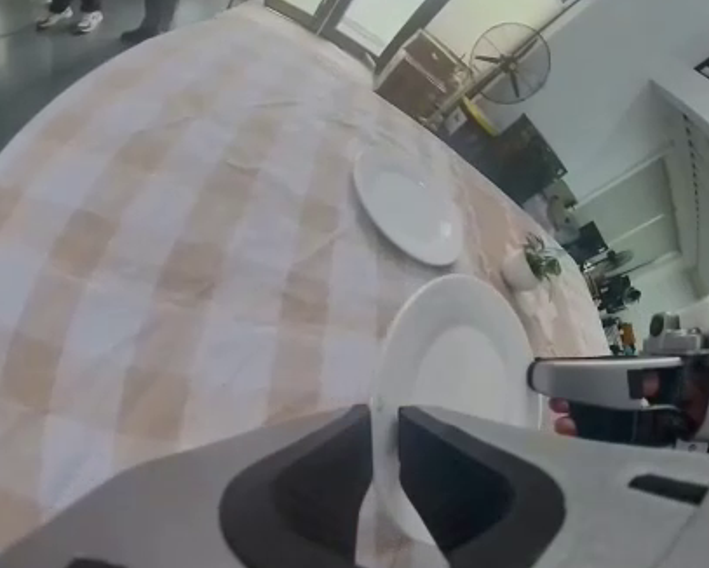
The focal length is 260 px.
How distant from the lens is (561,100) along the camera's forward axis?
6.287 ft

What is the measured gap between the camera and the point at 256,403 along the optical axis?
0.426 feet

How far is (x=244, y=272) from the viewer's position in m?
0.15

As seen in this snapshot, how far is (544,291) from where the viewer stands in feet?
1.35

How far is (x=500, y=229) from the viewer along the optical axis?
1.337 feet

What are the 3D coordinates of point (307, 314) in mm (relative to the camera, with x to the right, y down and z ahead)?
(-30, 19, 165)

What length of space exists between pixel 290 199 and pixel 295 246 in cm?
4.1

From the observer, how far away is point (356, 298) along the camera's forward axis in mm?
190

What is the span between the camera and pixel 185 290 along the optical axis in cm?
13.1

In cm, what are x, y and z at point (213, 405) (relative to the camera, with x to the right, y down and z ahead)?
(-7.2, 6.1, 11.8)

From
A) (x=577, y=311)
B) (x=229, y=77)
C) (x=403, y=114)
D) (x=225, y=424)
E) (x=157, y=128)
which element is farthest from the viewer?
(x=577, y=311)

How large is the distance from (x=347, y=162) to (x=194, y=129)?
0.467 feet

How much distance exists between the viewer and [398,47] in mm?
2147

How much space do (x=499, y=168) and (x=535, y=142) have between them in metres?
0.42

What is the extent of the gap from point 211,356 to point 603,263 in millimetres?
5672

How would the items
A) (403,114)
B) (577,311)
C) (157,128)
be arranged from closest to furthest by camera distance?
(157,128), (403,114), (577,311)

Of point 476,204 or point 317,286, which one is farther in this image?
point 476,204

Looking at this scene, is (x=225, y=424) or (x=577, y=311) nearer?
(x=225, y=424)

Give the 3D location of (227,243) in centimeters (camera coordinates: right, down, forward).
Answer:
(-7.9, -2.5, 15.4)

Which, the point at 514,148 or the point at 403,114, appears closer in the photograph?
the point at 403,114

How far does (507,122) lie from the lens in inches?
90.11

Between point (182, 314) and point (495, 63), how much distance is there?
9.539ft

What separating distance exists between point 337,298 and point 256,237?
0.222ft
